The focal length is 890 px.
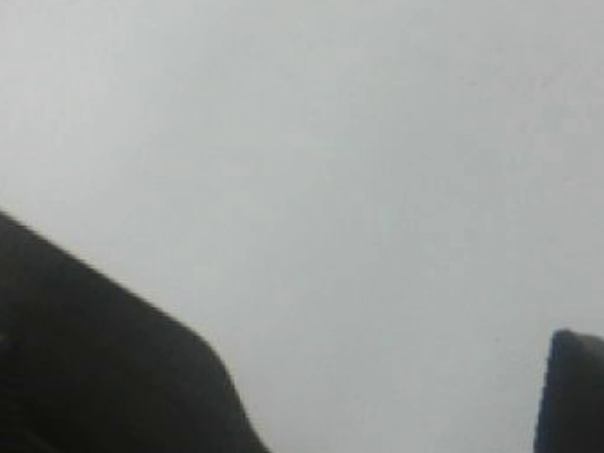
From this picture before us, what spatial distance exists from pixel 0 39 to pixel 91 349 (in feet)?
0.488

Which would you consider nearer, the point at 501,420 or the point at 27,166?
the point at 501,420

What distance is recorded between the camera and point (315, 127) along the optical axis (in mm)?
379

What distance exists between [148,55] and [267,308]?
12.6cm

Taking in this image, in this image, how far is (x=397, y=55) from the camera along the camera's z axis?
38.2 centimetres

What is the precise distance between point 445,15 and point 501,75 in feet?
0.120

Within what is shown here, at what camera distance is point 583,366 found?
0.108 m

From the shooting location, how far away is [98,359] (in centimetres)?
36.9

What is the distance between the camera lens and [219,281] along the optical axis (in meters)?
0.369

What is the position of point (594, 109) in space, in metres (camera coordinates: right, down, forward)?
(0.121, -0.049, 0.370)

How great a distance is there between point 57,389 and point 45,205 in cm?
7.8

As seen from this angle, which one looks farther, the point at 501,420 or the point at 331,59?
the point at 331,59

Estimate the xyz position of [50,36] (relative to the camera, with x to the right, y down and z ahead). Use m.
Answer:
(-0.115, -0.087, 0.399)

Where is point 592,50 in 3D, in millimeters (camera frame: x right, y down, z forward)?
(122, -74, 375)

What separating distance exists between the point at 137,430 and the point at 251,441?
4.6 cm

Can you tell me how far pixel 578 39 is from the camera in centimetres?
37.7

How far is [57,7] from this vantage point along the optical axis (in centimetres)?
40.2

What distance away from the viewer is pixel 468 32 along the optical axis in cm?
38.1

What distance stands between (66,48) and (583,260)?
24.1 cm

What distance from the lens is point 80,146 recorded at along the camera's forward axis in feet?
1.268
